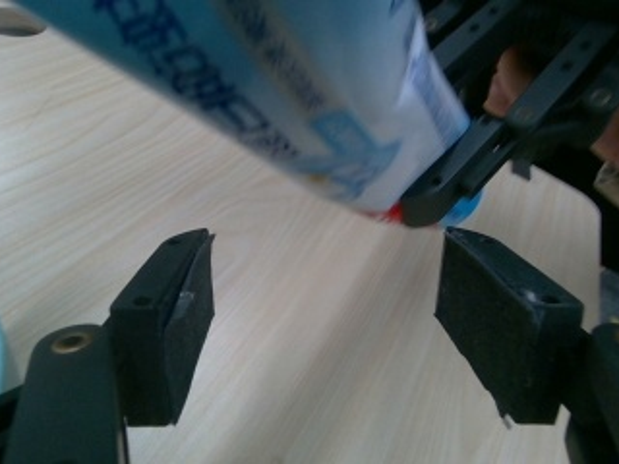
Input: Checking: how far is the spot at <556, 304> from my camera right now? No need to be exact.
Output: Close to 3 inches.
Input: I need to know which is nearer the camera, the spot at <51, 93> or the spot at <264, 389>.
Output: It's the spot at <264, 389>.
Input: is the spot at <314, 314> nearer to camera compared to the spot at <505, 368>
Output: no
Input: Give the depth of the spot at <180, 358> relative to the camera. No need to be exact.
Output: The camera is 3 inches from the spot at <180, 358>.
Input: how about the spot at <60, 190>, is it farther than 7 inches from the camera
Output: yes
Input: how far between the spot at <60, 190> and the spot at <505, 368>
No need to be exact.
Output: I get 10 inches.
